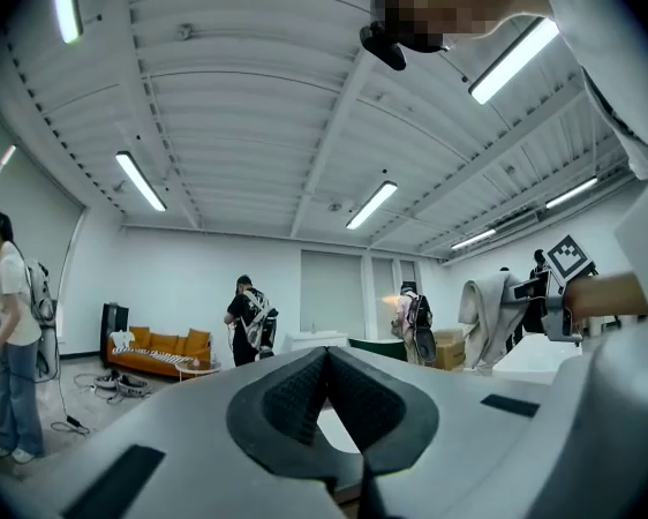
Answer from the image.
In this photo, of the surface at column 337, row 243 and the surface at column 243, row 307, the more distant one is the surface at column 337, row 243.
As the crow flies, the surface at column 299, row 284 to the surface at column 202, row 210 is 2.37 m.
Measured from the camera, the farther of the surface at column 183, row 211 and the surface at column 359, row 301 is the surface at column 359, row 301.
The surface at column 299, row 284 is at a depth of 3.57 m.
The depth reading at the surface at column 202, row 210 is 2.78 m.
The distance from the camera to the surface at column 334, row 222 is 3.44 m.
